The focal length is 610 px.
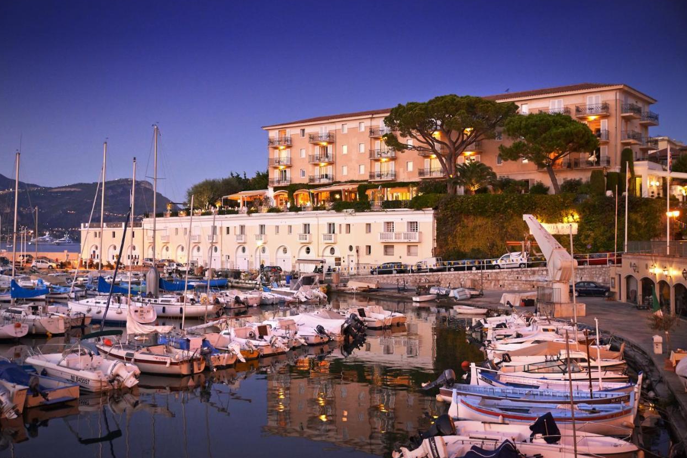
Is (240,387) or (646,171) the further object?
(646,171)

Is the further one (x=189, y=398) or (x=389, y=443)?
(x=189, y=398)

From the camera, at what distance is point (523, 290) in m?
45.8

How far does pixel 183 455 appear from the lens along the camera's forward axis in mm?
15269

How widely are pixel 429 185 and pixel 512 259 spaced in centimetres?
1357

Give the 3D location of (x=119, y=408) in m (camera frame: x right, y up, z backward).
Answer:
(-6.85, -5.49, -18.74)

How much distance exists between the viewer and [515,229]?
51805 millimetres

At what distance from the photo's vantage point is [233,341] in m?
26.1

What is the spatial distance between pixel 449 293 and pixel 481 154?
2001 cm

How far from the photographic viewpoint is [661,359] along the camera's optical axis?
1977 centimetres

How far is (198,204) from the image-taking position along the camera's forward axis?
251 ft

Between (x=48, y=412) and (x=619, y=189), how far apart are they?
4675 cm

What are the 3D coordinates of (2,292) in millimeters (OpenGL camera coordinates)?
(-24178, -4505, -43392)

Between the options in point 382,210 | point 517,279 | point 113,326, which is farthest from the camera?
point 382,210

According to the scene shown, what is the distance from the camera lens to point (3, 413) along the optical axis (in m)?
16.7

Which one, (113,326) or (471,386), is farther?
(113,326)

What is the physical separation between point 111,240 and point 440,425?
68535mm

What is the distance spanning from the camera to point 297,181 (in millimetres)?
70967

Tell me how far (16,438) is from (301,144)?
57.4 m

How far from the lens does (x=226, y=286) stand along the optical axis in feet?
181

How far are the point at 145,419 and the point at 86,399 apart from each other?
269 centimetres

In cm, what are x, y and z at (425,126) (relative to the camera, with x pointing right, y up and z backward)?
(760, 950, -5707)

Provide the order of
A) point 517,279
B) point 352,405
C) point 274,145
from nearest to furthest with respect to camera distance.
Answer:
1. point 352,405
2. point 517,279
3. point 274,145
